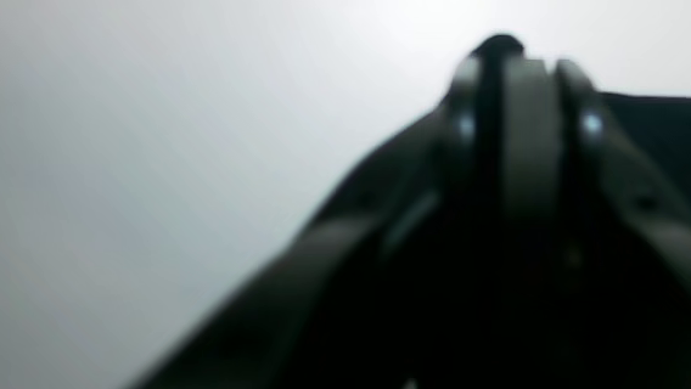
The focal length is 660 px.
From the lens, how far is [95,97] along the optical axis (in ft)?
0.760

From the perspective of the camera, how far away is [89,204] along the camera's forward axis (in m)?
0.225

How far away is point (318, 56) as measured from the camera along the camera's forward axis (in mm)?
233

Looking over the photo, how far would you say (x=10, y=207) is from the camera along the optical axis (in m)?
0.226

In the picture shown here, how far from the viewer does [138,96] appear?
0.231 meters

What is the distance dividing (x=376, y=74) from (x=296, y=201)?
2.01 inches

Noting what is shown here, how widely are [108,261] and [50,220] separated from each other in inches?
0.84

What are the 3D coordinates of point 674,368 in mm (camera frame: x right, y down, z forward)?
(37, 20, 70)

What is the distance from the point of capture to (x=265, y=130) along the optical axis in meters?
0.229

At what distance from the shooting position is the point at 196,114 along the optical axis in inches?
9.05

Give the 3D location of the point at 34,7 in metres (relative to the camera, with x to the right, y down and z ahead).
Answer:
(-0.097, -0.061, 0.237)

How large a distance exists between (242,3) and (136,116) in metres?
0.051

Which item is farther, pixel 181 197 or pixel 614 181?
pixel 181 197

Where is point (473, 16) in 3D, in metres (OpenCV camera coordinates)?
(0.047, -0.066, 0.236)

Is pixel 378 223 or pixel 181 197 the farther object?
pixel 181 197

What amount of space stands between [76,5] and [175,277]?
0.313 ft

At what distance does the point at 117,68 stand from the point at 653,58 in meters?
0.188

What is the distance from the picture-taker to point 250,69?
0.232 m

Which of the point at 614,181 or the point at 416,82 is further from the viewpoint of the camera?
the point at 416,82

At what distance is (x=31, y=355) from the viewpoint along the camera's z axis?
0.716 ft

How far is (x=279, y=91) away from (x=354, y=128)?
28 millimetres
